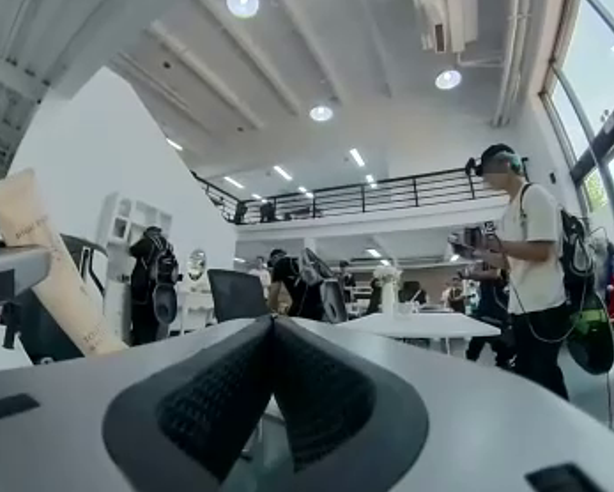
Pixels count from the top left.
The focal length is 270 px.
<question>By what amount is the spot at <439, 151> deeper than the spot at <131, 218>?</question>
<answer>The spot at <439, 151> sits 2.39 meters further back.</answer>
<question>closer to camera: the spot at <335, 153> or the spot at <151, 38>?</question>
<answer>I'd say the spot at <151, 38>.</answer>
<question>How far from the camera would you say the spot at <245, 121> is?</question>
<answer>I'd say 7.06 meters.</answer>
